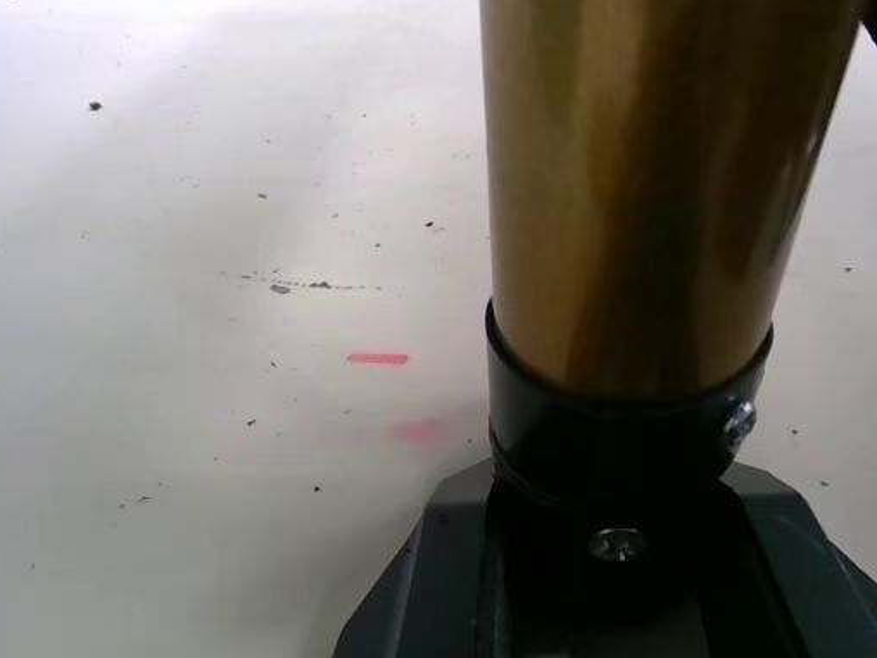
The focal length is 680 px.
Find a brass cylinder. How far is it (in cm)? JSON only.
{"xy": [641, 301], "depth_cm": 5.7}
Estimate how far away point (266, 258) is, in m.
0.146
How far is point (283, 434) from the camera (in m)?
0.111
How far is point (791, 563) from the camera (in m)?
0.065
